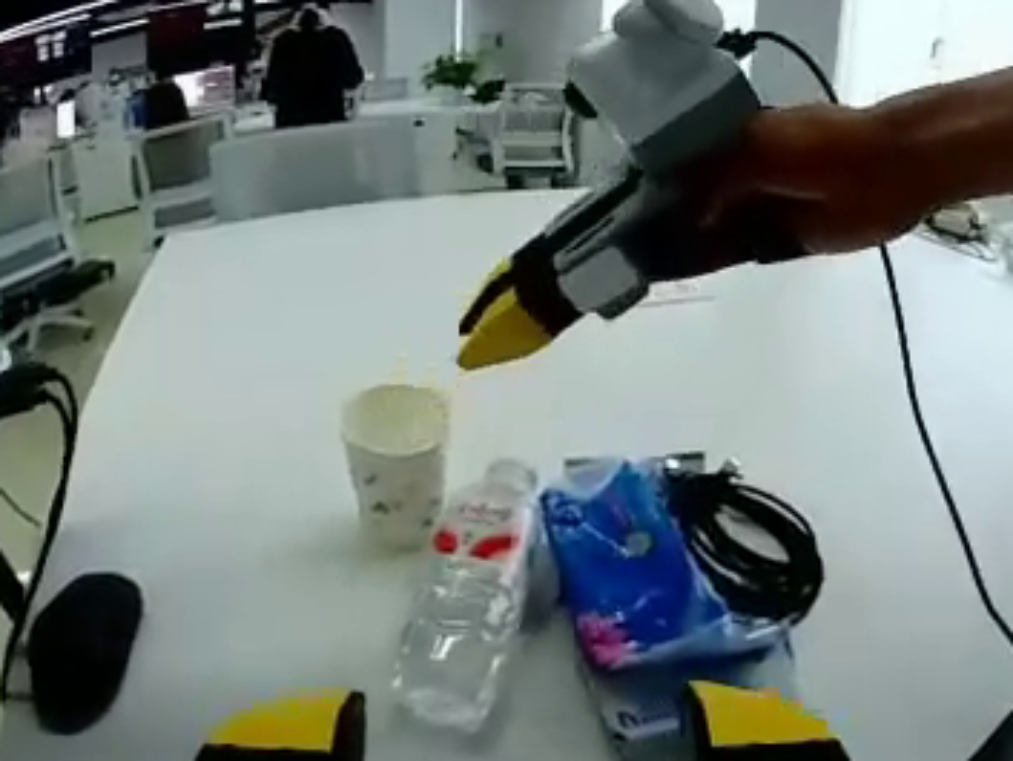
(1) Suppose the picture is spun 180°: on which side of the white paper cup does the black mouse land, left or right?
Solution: right
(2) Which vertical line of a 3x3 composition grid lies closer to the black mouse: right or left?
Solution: left
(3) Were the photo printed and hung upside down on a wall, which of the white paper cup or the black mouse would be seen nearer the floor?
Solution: the white paper cup
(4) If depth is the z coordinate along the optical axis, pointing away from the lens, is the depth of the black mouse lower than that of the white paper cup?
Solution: yes
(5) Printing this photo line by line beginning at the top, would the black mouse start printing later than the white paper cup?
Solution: yes
